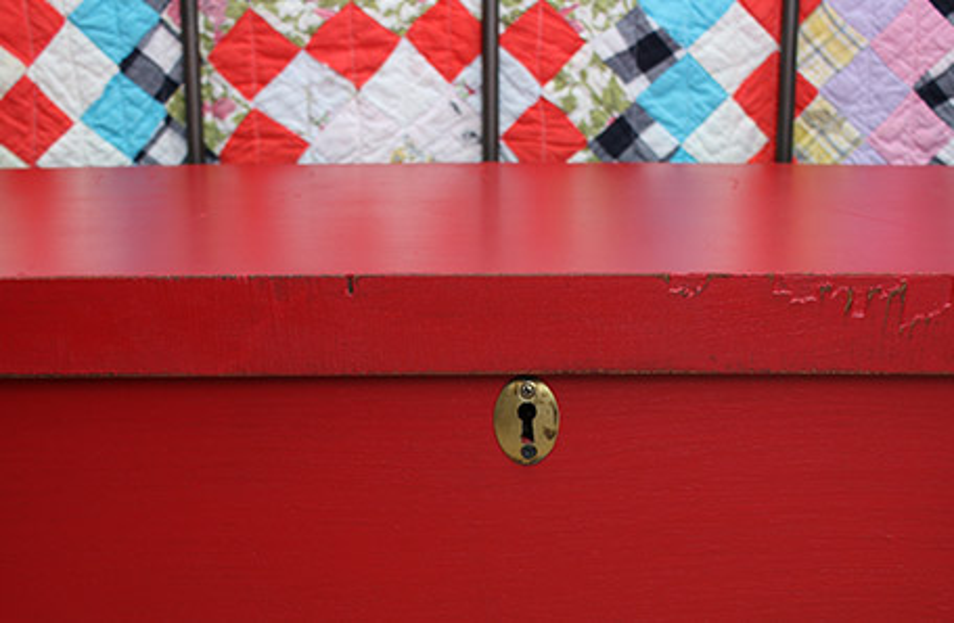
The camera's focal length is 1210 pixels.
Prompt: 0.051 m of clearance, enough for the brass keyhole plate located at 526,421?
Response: yes

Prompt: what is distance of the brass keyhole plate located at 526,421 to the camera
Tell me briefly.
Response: Maybe 0.607 m.

